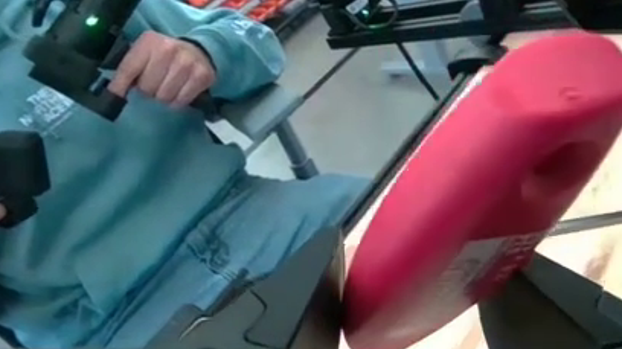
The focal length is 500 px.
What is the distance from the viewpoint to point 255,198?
0.763m

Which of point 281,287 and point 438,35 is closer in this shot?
point 281,287

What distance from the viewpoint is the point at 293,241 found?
0.639 metres

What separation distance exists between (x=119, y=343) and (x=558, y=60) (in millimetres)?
687

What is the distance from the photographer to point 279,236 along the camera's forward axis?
2.178ft

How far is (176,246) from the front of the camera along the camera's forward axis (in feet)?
2.321

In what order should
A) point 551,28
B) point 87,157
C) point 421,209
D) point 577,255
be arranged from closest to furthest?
point 421,209
point 577,255
point 551,28
point 87,157

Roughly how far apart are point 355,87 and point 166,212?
2.026 metres

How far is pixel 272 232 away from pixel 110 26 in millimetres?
339

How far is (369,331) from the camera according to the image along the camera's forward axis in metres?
0.090

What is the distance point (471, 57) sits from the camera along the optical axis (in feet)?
1.615

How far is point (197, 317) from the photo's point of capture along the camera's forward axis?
322 millimetres

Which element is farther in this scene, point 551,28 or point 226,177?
point 226,177

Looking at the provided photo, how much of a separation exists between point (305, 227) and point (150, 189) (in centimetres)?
22.3

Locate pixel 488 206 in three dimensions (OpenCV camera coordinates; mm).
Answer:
(23, 4, 63)

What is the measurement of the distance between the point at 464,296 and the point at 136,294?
26.41 inches

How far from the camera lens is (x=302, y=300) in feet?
0.234

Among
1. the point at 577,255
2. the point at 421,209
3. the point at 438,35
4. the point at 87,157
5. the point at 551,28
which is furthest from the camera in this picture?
the point at 87,157

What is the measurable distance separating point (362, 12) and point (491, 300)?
0.637 meters

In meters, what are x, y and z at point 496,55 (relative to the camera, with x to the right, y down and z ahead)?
(0.185, -0.119, 0.475)

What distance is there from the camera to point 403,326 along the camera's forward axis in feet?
0.293

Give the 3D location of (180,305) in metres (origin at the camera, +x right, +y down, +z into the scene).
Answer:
(-0.162, 0.165, 0.646)
